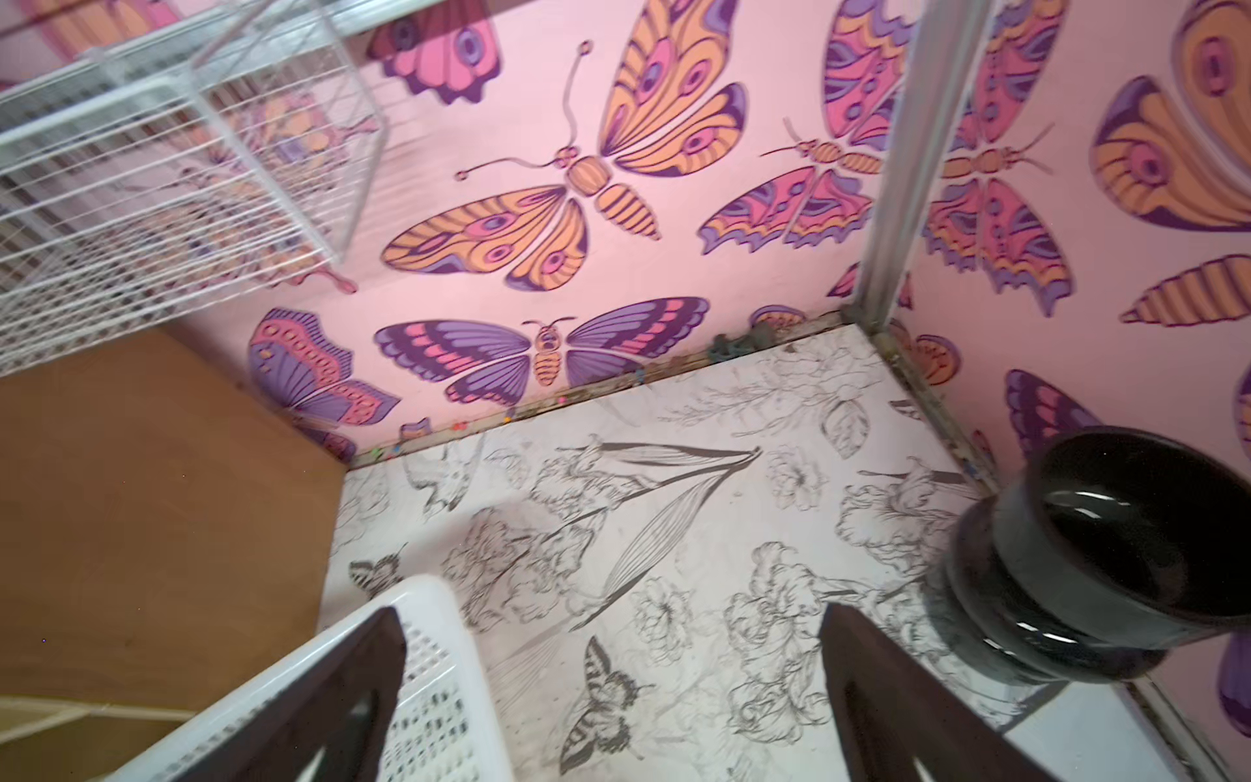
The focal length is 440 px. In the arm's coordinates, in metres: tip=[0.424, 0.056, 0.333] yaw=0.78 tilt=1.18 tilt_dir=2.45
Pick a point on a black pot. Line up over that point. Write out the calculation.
Black pot: at (1109, 555)
Going straight down, the gripper lands at: (711, 744)
Offset right in the picture ≈ 0.241 m
Offset up in the picture ≈ 0.073 m
Picture right, in the arm's axes = (cos(yaw), sin(yaw)) = (cos(0.78), sin(0.78)) = (0.711, 0.703)
Picture up, in the arm's axes = (-sin(yaw), cos(yaw)) = (-0.703, 0.711)
Move = offset right × picture right + offset up × picture up = 0.241 × (0.711, 0.703) + 0.073 × (-0.703, 0.711) = (0.120, 0.221) m
Target = tip + move = (0.424, 0.056) + (0.120, 0.221) = (0.544, 0.277) m
Distance to move = √(0.120² + 0.221²) = 0.251 m
Lined up before moving (within 0.02 m)? 0.251 ≥ 0.02, so no
